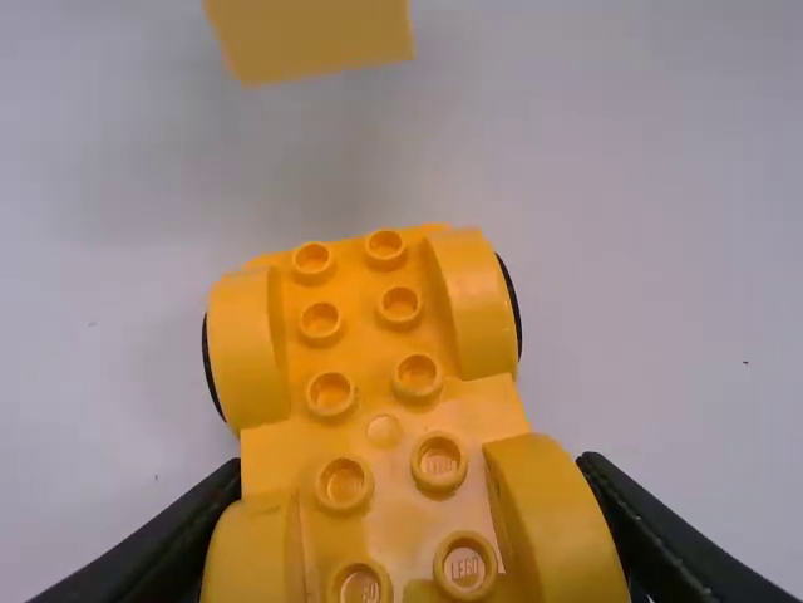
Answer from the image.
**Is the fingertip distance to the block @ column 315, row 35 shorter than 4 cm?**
Nope.

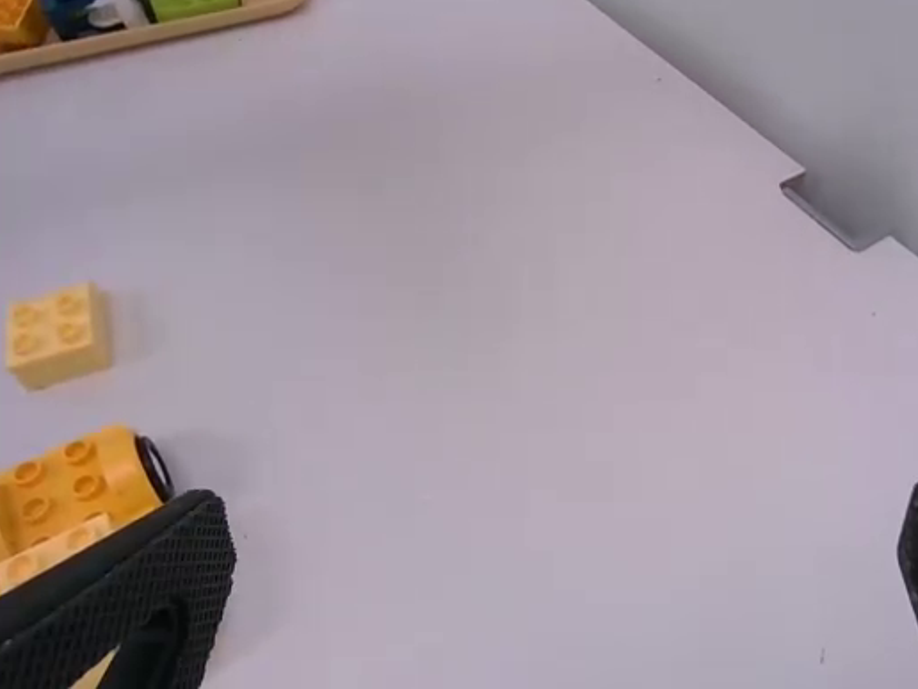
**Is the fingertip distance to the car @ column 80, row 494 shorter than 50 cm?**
Yep.

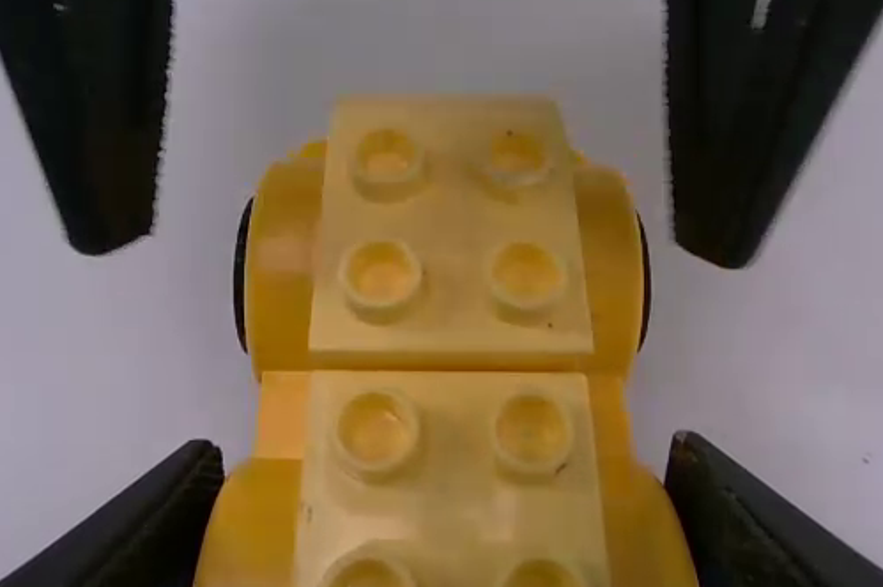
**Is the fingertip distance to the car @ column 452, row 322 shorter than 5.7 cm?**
Yep.

